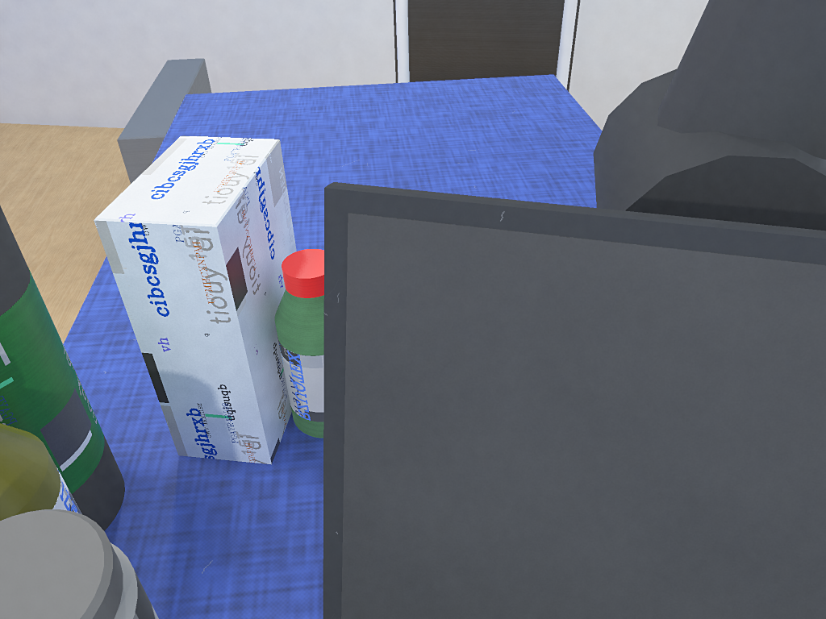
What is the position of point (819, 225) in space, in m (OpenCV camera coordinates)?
(0.156, -0.032, 0.251)

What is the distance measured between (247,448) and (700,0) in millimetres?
2521

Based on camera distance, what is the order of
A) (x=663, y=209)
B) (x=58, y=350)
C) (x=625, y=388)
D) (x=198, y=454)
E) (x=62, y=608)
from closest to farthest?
1. (x=62, y=608)
2. (x=625, y=388)
3. (x=663, y=209)
4. (x=58, y=350)
5. (x=198, y=454)

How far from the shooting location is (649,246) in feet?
0.685

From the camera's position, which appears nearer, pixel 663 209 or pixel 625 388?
pixel 625 388

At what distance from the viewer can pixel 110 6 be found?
2641mm

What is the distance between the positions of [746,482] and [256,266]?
24.9cm

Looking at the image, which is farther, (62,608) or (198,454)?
(198,454)

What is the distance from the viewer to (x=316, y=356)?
0.373m

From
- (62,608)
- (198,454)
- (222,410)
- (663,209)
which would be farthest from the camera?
(198,454)

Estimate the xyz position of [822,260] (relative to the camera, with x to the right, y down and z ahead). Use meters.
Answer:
(0.124, -0.015, 0.199)

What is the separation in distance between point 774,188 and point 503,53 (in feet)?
4.622

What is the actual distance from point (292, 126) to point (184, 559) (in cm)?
60.0

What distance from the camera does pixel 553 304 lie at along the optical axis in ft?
0.732

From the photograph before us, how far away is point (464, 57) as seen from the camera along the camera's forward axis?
155.7 centimetres

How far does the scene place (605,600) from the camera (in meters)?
0.259

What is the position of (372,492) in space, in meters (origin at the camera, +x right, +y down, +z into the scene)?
(-0.017, 0.075, 0.269)

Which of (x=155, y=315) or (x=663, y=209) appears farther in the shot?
(x=155, y=315)

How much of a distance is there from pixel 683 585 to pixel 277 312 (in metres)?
0.245

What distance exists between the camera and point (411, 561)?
0.276 metres

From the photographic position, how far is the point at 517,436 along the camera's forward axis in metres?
0.244

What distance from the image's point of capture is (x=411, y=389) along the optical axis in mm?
248

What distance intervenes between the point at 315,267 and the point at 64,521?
0.600 ft
